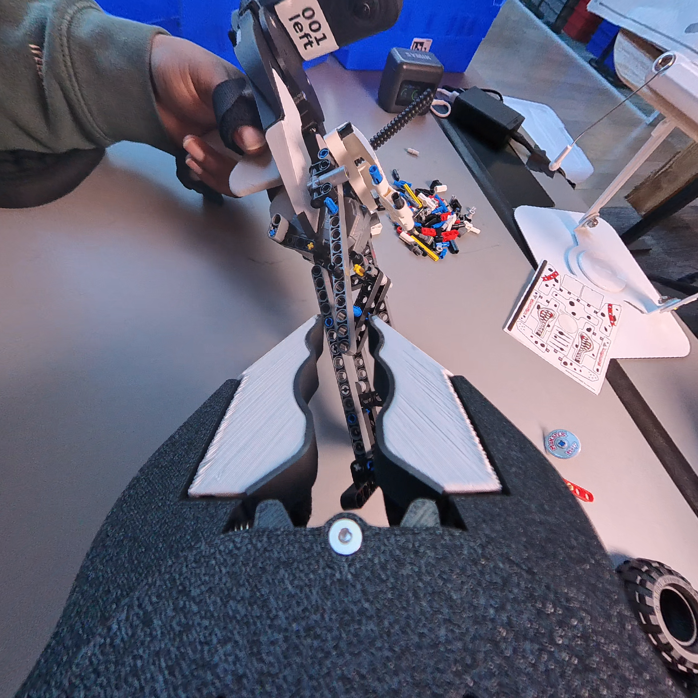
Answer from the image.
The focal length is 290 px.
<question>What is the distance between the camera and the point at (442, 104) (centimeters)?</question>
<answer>~48.0 cm</answer>
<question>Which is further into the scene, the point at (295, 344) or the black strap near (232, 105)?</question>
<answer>The black strap near (232, 105)</answer>
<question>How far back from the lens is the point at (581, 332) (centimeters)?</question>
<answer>~31.0 cm</answer>
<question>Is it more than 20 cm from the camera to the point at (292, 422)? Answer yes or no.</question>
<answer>No</answer>
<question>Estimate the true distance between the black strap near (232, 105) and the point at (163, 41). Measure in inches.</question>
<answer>~3.6 in</answer>
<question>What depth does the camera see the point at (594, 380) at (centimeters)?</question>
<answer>~28.7 cm</answer>
